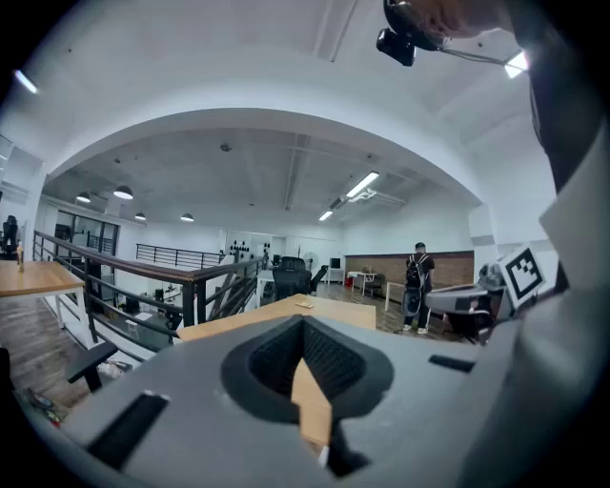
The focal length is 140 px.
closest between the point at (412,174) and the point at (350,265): point at (412,174)
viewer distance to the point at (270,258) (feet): 17.5
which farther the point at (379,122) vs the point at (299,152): point at (299,152)
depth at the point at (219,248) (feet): 16.1
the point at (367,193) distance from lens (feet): 10.3
